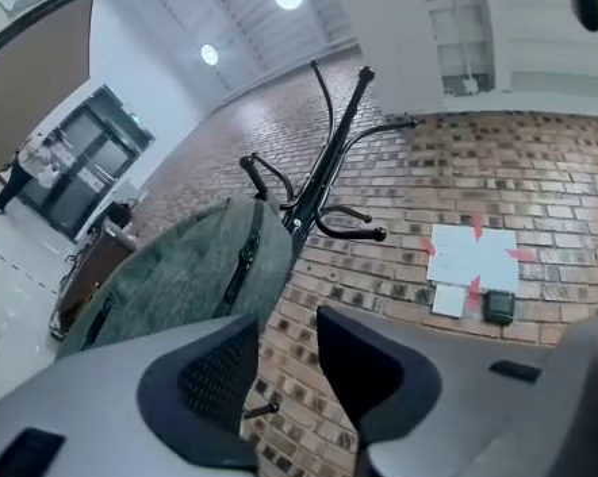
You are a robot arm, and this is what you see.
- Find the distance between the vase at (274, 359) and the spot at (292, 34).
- This image doesn't seem to have a vase in it.
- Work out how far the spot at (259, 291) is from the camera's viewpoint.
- 15.2 centimeters
